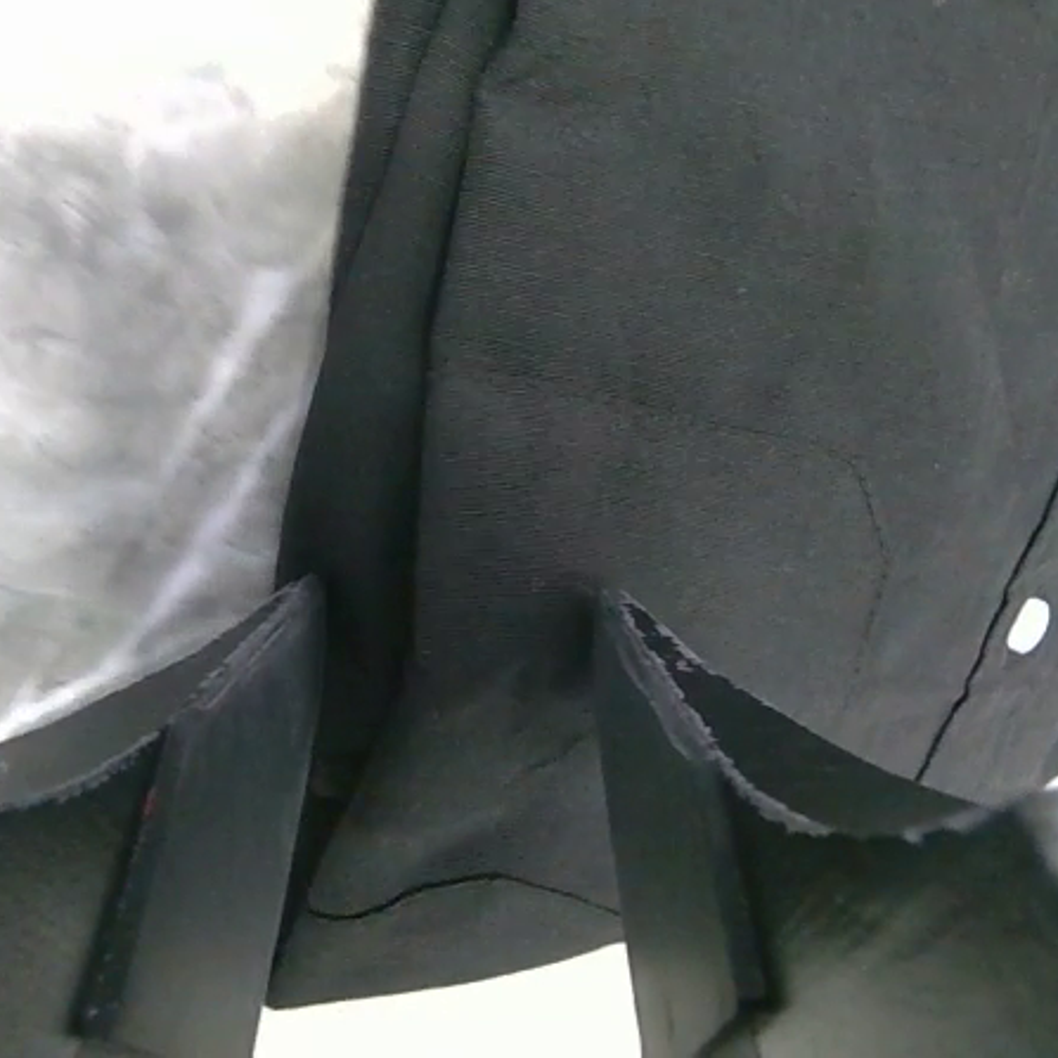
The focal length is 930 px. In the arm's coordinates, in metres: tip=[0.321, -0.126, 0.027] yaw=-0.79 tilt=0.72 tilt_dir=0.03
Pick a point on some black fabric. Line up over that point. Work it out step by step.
Black fabric: at (836, 346)
Going straight down, the gripper lands at: (456, 606)
Gap right in the image ≈ 0.066 m
Gap up in the image ≈ 0.038 m
Image right, in the arm's axes = (cos(yaw), sin(yaw)) = (cos(-0.79), sin(-0.79)) = (0.704, -0.710)
Image up, in the arm's axes = (-sin(yaw), cos(yaw)) = (0.710, 0.704)
Move = gap right × image right + gap up × image up = 0.066 × (0.704, -0.710) + 0.038 × (0.710, 0.704) = (0.073, -0.020) m
Goal = tip + move = (0.321, -0.126) + (0.073, -0.020) = (0.394, -0.146) m
Distance to move = √(0.073² + (-0.020)²) = 0.076 m
Already lined up (within 0.02 m)? 0.076 ≥ 0.02, so no
